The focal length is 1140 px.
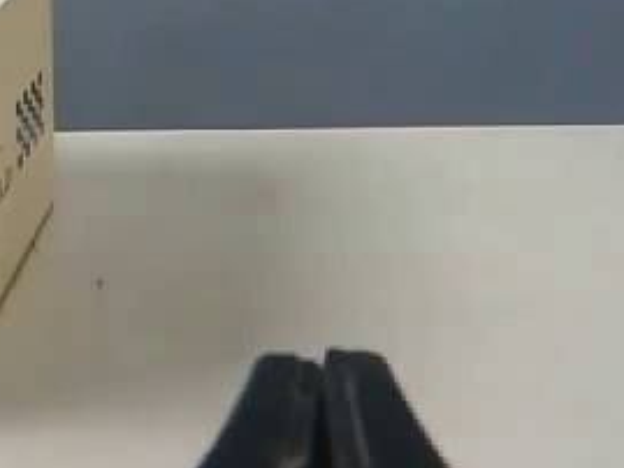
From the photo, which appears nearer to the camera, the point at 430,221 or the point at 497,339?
the point at 497,339

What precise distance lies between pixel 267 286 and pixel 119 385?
92 mm

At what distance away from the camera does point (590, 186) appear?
2.036 feet

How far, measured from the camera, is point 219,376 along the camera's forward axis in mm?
478

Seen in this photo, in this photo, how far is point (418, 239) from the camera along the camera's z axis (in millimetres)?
573

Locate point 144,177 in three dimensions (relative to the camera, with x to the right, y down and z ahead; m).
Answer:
(-0.092, -0.032, 0.632)

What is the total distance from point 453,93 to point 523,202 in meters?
0.315

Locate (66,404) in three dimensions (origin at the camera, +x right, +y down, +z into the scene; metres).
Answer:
(-0.097, 0.067, 0.464)

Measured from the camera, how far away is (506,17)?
0.876 meters

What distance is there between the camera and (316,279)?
54.2cm

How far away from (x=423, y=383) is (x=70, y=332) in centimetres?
15.5

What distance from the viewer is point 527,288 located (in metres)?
0.535

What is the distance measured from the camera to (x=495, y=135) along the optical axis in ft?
2.227

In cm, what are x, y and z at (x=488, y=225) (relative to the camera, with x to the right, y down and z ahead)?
(9.0, -0.4, 58.4)

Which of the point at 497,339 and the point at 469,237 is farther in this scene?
the point at 469,237

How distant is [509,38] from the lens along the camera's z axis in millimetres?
885

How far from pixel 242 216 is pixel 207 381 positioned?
138 millimetres

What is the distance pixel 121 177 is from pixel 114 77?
265 mm

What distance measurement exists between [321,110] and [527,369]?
1.500ft

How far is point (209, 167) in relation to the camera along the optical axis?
25.33 inches
